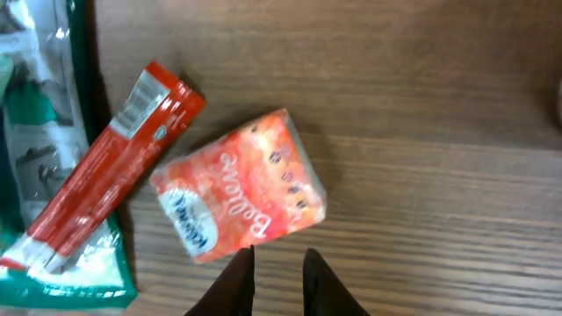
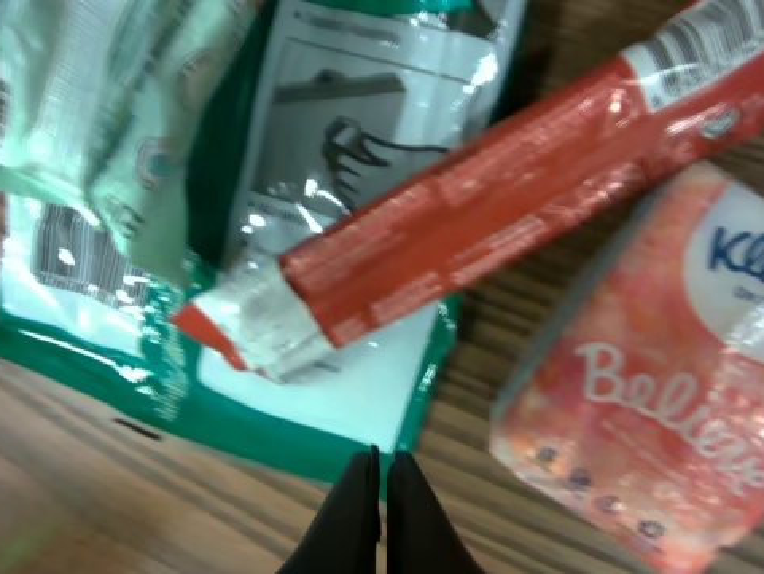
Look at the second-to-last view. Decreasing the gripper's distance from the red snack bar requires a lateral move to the left.
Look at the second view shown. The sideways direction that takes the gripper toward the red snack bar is right.
